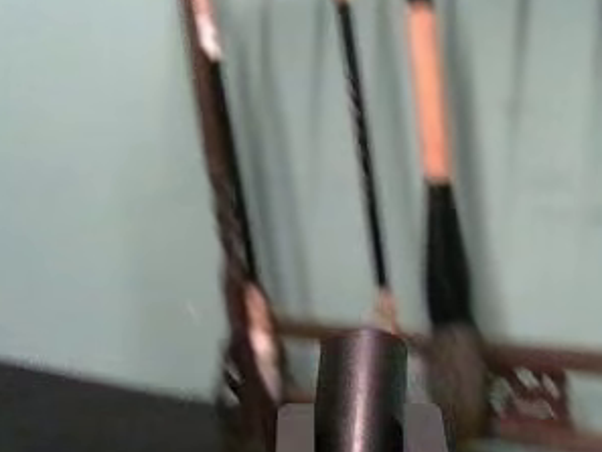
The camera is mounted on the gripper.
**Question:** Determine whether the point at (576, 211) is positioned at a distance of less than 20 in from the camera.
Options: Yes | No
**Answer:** Yes

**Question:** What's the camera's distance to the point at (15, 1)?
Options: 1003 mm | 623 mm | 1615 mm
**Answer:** 623 mm

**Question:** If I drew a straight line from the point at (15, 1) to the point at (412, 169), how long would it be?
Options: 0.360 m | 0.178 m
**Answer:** 0.360 m

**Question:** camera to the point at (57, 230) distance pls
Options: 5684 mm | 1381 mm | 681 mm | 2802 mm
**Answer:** 681 mm

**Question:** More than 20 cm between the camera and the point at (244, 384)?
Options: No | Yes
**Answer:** Yes

